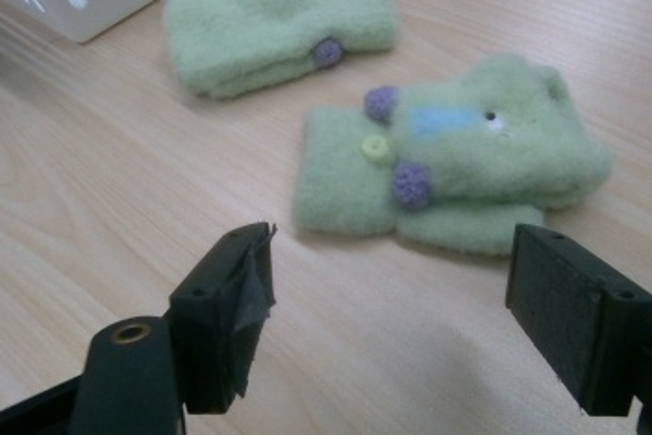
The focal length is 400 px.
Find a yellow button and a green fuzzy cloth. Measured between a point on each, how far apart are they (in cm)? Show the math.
Yellow button: at (376, 150), depth ≈ 15.1 cm
Green fuzzy cloth: at (243, 41), depth ≈ 18.7 cm
Offset across the image ≈ 8.3 cm
Depth offset = 18.7 − 15.1 = 3.6 cm
Total distance = √(offset across the image² + depth offset²) = √(8.3² + 3.6²) = 9.0 cm
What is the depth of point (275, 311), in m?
0.139
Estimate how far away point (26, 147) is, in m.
0.188
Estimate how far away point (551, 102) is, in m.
0.151
